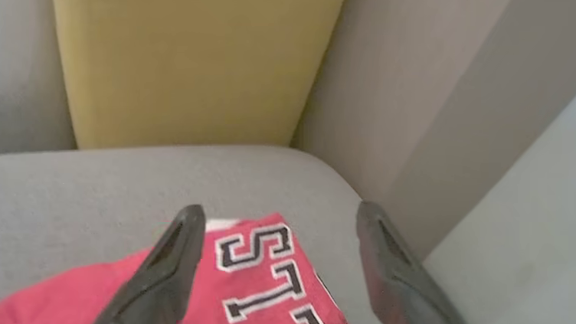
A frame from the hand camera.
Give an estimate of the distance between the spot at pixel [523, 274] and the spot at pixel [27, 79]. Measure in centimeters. 60.9
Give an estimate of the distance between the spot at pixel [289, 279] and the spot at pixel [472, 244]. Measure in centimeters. 29.5
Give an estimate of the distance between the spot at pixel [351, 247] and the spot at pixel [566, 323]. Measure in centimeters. 21.5
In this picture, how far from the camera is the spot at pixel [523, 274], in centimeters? 38.4
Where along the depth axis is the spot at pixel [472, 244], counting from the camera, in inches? 17.1
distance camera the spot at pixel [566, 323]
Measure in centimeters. 34.8
